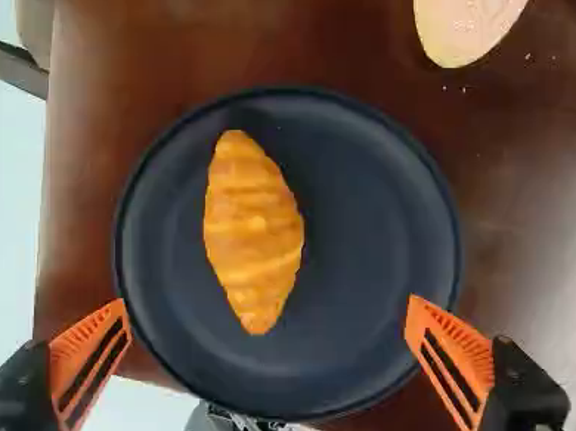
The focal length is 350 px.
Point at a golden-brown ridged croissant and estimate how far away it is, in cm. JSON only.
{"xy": [254, 228], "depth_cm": 22.0}
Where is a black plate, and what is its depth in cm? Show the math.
Pixel: (375, 205)
Edges: (199, 394), (370, 109)
Apparent size = √((370 - 199)² + (394 - 109)²) = 332 px
Actual size ≈ 25.3 cm
Depth = focal length × actual size / apparent size = 350 × 25.3 / 332 = 26.7 cm
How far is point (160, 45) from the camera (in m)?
0.25
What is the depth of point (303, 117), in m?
0.24
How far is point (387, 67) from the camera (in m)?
0.24
